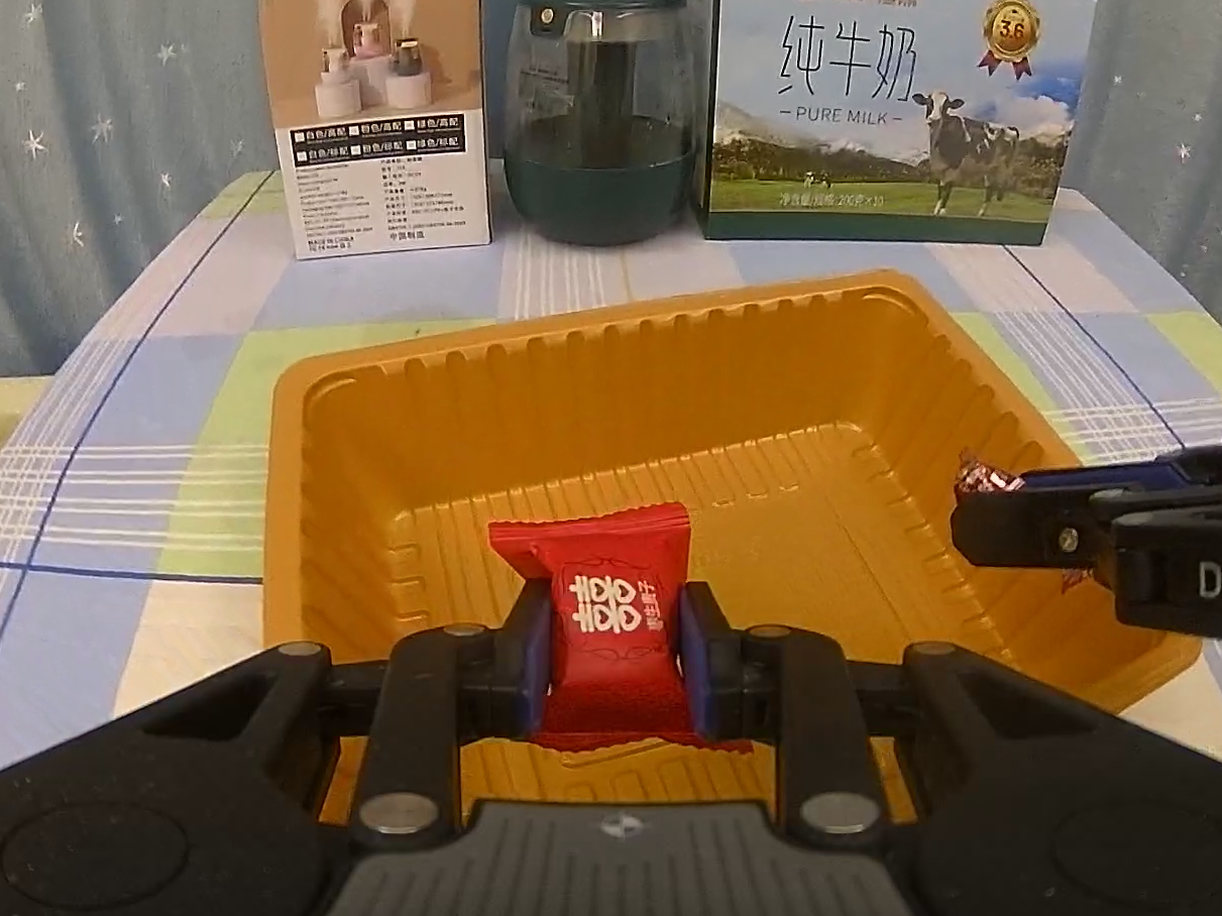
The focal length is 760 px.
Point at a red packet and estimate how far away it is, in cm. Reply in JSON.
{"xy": [615, 570], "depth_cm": 14.1}
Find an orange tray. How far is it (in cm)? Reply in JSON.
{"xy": [810, 420], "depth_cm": 33.7}
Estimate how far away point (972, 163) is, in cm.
46.6
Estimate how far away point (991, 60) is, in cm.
41.6
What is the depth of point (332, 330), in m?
0.403
